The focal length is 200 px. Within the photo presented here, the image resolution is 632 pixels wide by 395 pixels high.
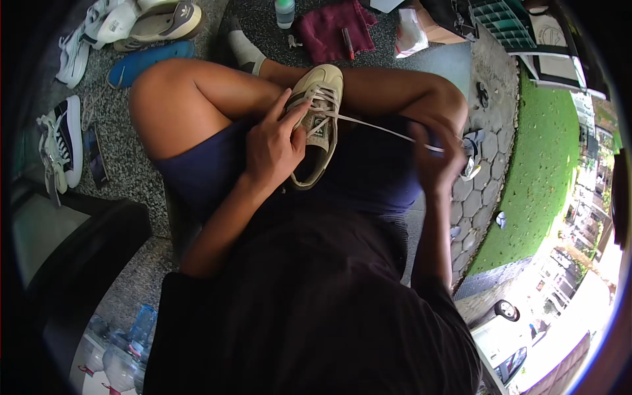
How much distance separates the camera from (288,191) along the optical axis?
388 millimetres

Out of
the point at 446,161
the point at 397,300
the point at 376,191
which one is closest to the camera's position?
the point at 397,300

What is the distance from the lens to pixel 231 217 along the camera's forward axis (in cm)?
30.2

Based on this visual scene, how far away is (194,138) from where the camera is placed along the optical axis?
0.253 metres

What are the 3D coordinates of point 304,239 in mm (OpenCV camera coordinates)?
(-22, 55, 278)

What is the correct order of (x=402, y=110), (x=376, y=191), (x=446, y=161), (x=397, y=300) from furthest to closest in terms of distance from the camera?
(x=376, y=191)
(x=402, y=110)
(x=446, y=161)
(x=397, y=300)

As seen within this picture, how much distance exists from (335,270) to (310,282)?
37mm

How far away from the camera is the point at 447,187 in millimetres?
292

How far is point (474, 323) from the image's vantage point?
2.400 metres

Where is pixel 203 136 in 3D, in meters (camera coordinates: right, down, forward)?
(-0.179, -0.097, 0.262)

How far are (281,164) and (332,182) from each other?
14.8cm

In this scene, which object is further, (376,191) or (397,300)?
(376,191)

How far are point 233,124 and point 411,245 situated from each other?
446mm

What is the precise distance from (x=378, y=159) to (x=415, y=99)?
0.161m

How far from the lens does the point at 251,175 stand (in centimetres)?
29.4

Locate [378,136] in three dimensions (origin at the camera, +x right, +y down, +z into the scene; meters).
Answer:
(0.138, -0.147, 0.444)

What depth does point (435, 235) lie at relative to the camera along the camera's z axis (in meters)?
0.321

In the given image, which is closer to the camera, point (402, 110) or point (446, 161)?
point (446, 161)

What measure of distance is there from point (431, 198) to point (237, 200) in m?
0.322

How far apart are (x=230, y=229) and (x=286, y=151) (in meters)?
0.152

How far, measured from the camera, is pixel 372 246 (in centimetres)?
32.7

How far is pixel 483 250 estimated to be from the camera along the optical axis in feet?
4.024

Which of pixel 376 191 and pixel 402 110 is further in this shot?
pixel 376 191
